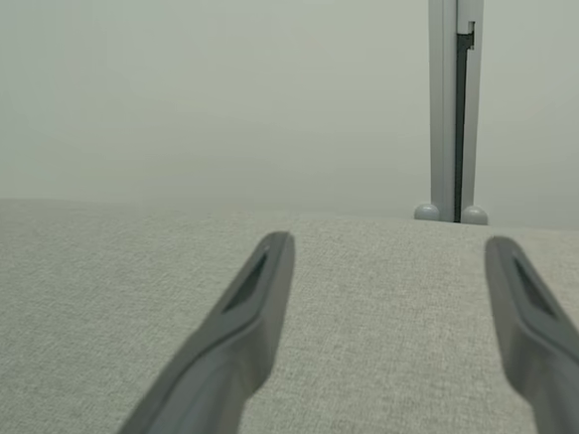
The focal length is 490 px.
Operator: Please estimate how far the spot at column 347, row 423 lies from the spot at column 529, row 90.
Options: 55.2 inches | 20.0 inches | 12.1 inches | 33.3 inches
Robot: 20.0 inches
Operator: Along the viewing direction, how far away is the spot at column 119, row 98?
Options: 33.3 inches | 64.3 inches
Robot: 33.3 inches
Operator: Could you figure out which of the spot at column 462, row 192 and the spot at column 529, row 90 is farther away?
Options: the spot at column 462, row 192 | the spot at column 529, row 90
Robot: the spot at column 462, row 192
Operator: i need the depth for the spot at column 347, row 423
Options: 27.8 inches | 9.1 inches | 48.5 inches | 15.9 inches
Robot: 9.1 inches
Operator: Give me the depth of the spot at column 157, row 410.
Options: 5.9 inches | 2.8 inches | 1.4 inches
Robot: 2.8 inches
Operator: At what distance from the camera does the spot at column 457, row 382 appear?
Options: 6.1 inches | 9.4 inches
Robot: 9.4 inches
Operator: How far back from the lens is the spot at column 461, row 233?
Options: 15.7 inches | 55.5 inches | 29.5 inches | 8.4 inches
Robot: 15.7 inches
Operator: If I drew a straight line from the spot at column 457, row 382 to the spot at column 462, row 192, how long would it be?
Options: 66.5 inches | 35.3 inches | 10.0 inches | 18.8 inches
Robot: 18.8 inches
